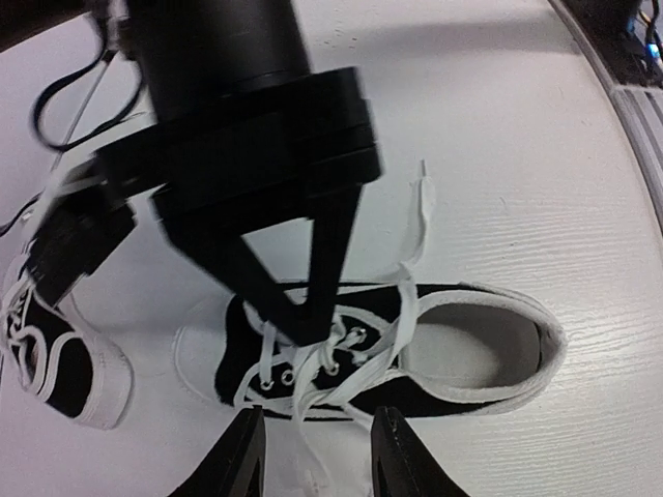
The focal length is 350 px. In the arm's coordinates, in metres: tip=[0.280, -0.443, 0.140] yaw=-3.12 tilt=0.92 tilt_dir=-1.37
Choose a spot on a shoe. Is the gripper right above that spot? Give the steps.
Shoe: at (484, 349)
Where the gripper would land: (359, 412)
Error right in the picture ≈ 0.069 m
Error up in the picture ≈ 0.030 m
Picture right, in the arm's axes = (cos(yaw), sin(yaw)) = (cos(-3.12), sin(-3.12)) = (-1.000, -0.022)
Picture up, in the arm's axes = (-sin(yaw), cos(yaw)) = (0.022, -1.000)
Move = error right × picture right + error up × picture up = 0.069 × (-1.000, -0.022) + 0.030 × (0.022, -1.000) = (-0.068, -0.032) m
Goal = tip + move = (0.280, -0.443) + (-0.068, -0.032) = (0.212, -0.475) m
Length of the move = √((-0.068)² + (-0.032)²) = 0.075 m
Lined up (within 0.02 m)? 0.075 ≥ 0.02, so no
